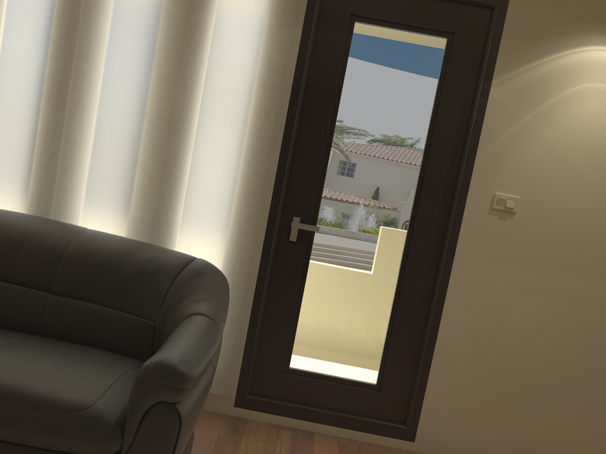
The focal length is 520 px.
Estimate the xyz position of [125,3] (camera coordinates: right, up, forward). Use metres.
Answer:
(-0.92, 1.16, 2.72)

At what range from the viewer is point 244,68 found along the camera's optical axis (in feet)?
8.93

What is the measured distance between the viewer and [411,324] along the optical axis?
2.84 metres

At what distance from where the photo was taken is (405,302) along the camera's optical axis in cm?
283

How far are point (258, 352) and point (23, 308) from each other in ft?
3.90

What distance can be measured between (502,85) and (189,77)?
5.31 ft

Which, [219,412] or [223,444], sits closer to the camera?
[223,444]

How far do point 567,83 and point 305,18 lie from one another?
1387 mm

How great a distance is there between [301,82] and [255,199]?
66cm

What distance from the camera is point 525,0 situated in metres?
2.66

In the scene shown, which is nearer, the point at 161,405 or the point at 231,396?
the point at 161,405

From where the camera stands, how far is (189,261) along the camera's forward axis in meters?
2.58

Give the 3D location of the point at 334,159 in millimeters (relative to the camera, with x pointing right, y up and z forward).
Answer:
(170, 361, 2818)

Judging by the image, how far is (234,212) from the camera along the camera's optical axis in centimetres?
279

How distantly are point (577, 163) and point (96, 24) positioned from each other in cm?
260

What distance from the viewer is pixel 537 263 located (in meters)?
2.77

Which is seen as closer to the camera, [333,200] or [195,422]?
[195,422]

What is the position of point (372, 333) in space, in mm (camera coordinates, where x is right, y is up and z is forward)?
(383, -588, 2889)

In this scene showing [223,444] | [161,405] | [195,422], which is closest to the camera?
[161,405]

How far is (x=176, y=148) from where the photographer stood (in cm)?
277

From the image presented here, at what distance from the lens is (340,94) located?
9.09 ft

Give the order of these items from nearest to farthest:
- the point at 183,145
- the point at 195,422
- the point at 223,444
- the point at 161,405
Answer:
the point at 161,405 → the point at 195,422 → the point at 223,444 → the point at 183,145

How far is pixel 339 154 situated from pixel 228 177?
61cm
